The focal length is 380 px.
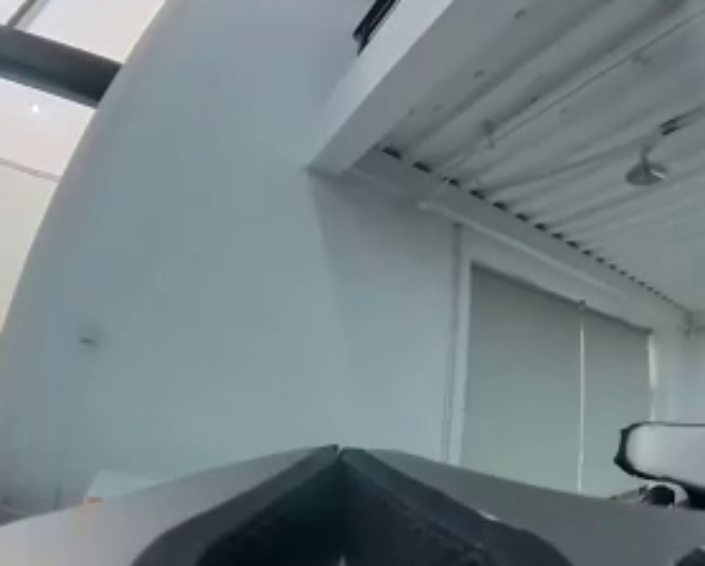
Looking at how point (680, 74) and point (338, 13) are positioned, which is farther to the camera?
point (338, 13)

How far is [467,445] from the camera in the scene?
8.255 ft

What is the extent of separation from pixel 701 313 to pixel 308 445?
221.90 inches

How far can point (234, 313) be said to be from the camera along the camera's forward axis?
5.882 ft

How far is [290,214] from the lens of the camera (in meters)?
2.039

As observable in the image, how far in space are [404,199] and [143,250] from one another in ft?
5.203

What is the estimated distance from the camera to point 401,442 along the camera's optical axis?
2.058 m

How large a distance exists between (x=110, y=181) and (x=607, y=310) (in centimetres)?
452.6

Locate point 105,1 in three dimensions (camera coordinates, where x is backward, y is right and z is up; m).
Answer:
(-2.080, -1.824, 2.026)

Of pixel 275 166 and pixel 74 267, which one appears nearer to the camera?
pixel 74 267

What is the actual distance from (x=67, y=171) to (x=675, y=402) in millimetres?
6411

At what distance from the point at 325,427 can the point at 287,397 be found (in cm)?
25.4

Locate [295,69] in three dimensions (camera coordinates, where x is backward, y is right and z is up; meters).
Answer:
(-2.258, -0.376, 1.388)

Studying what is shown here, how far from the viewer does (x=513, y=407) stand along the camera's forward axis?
110.29 inches

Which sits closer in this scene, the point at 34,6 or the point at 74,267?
the point at 74,267

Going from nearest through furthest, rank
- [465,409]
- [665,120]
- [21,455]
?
[21,455] < [665,120] < [465,409]

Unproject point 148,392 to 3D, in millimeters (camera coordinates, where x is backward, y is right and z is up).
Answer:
(-1544, -888, -488)

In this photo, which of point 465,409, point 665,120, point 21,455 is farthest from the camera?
point 465,409

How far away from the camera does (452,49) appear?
1.243m

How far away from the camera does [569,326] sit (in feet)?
11.081

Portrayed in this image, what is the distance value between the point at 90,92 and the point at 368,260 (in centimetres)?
200.2

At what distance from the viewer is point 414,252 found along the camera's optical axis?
2384 mm

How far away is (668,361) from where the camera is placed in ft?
13.769
